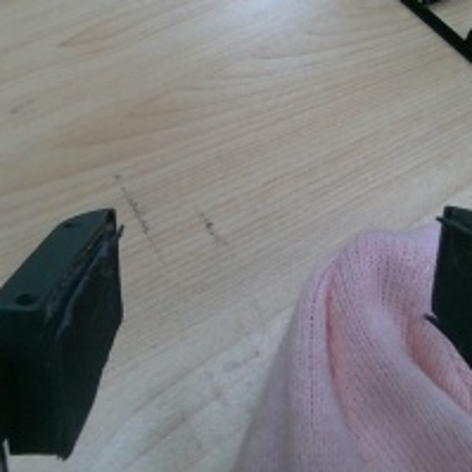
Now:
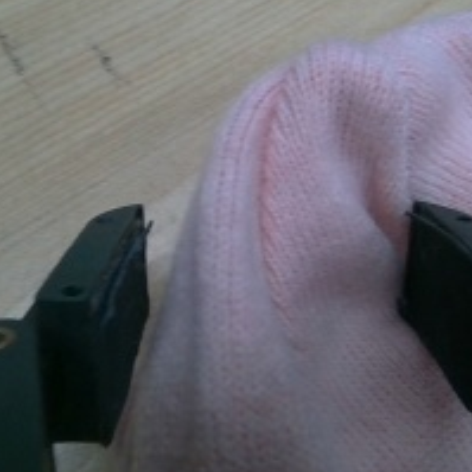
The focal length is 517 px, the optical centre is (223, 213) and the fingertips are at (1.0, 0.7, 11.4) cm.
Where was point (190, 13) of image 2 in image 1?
[274, 190]
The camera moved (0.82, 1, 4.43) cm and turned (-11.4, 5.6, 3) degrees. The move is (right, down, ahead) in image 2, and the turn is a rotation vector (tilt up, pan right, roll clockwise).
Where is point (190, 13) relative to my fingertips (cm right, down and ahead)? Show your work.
Same point in image 1: (274, 190)
Lens distortion: small
Without the rotation = (274, 190) rotated by (11.4, -5.6, -3) degrees = (220, 84)
Parallax in y = 84 - 13 = 71 px
Pixels from centre = 84 - 213 = -129 px
Depth = (focal length * move down - pixels from centre * move ahead) / parallax = (517 * 1 - (-129) * 4.43) / 71 = (517 - (-571.47)) / 71 = 1088.47 / 71 = 15.3 cm
Right of the camera = (x - centre x) * depth / focal length = (190 - 223) * 15.3 / 517 = -1.0 cm
Down from the camera = (y - centre y) * depth / focal length = (13 - 213) * 15.3 / 517 = -5.9 cm
From the fingertips = (right, down, depth) - fingertips = (-1.0, -5.9, 15.3) - (1.0, 0.7, 11.4) = (-2.0, -6.6, 3.9) cm
Would closing now pinch that exact spot? no
